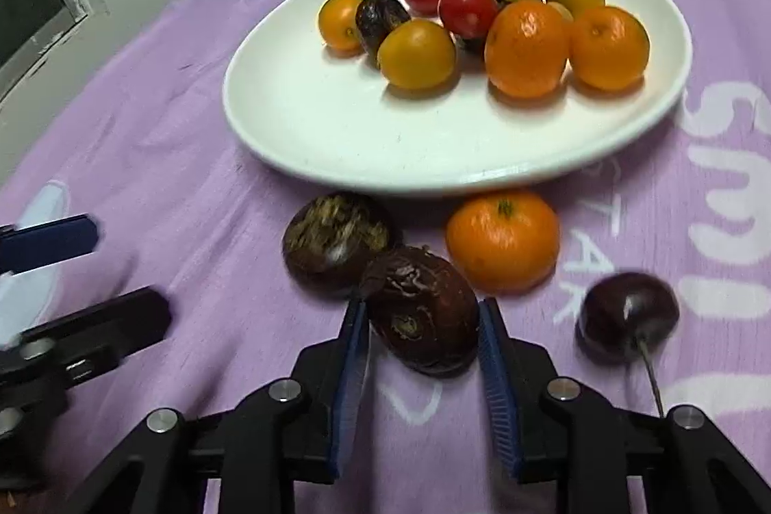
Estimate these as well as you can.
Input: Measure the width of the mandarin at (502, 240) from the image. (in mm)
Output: 38 mm.
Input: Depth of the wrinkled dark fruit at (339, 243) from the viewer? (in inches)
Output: 5.6 in.
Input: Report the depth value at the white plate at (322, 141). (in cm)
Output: 20.0 cm.
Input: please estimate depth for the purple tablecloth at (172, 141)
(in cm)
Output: 24.2 cm.
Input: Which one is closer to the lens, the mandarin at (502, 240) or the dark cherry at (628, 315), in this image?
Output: The dark cherry.
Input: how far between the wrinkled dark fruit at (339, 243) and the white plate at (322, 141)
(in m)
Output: 0.077 m.
